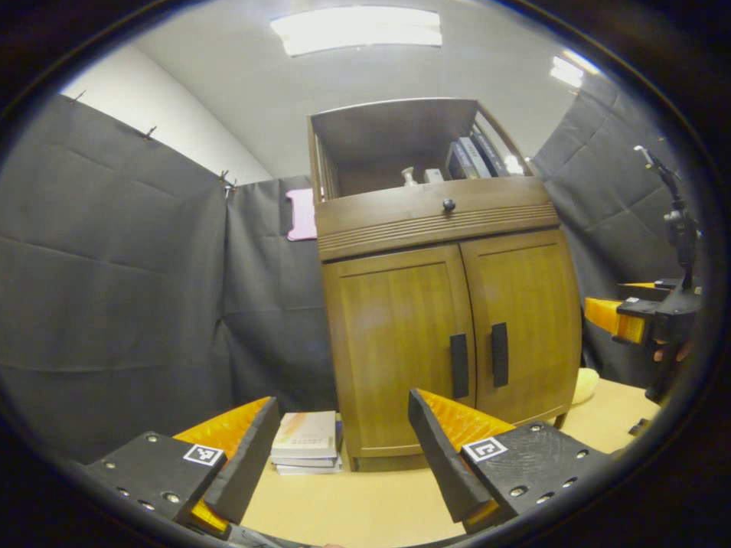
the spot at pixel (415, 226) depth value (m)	0.512
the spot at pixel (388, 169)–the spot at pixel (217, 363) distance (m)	1.264
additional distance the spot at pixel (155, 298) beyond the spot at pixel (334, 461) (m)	0.196
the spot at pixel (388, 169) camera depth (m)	0.947
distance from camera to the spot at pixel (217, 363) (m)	0.933
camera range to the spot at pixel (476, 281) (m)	0.466
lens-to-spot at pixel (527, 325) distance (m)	0.428
